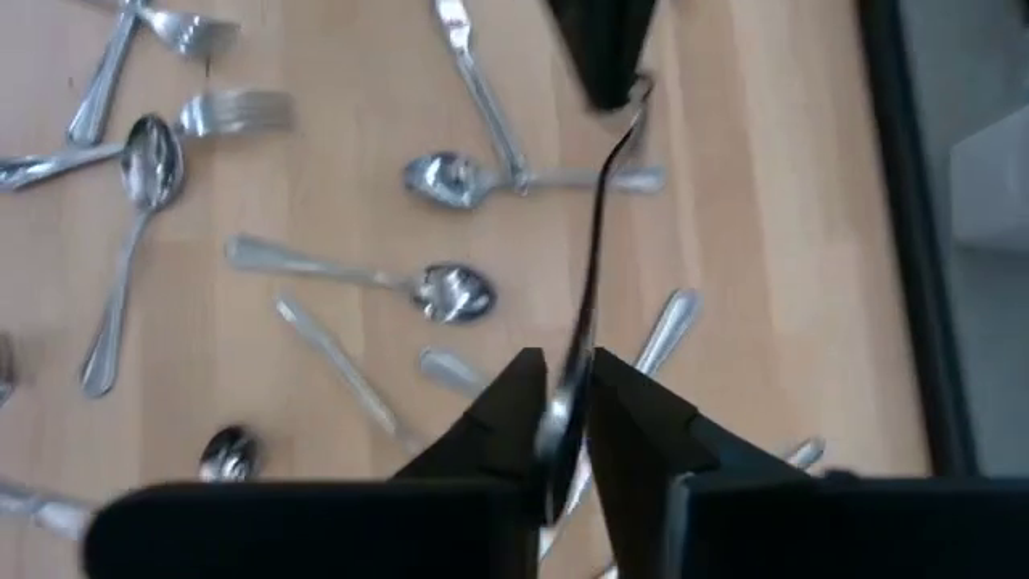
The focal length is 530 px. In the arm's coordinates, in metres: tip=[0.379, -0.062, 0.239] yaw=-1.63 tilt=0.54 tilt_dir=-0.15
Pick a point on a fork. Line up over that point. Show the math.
Fork: at (222, 113)
Where the gripper would land: (510, 378)
Error right in the picture ≈ -0.190 m
Error up in the picture ≈ 0.171 m
Picture right, in the arm's axes = (cos(yaw), sin(yaw)) = (cos(-1.63), sin(-1.63)) = (-0.059, -0.998)
Picture up, in the arm's axes = (-sin(yaw), cos(yaw)) = (0.998, -0.059)
Move = error right · picture right + error up · picture up = -0.190 · (-0.059, -0.998) + 0.171 · (0.998, -0.059) = (0.182, 0.180) m
Target = tip + move = (0.379, -0.062) + (0.182, 0.180) = (0.561, 0.118) m
Length of the move = √(0.182² + 0.180²) = 0.256 m
Lined up to begin with (within 0.02 m)? 0.256 ≥ 0.02, so no
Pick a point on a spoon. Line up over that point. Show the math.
Spoon: at (452, 291)
Where the gripper would land: (510, 378)
Error right in the picture ≈ -0.038 m
Error up in the picture ≈ 0.054 m
Picture right, in the arm's axes = (cos(yaw), sin(yaw)) = (cos(-1.63), sin(-1.63)) = (-0.059, -0.998)
Picture up, in the arm's axes = (-sin(yaw), cos(yaw)) = (0.998, -0.059)
Move = error right · picture right + error up · picture up = -0.038 · (-0.059, -0.998) + 0.054 · (0.998, -0.059) = (0.056, 0.035) m
Target = tip + move = (0.379, -0.062) + (0.056, 0.035) = (0.435, -0.027) m
Length of the move = √(0.056² + 0.035²) = 0.066 m
Lined up to begin with (within 0.02 m)? 0.066 ≥ 0.02, so no
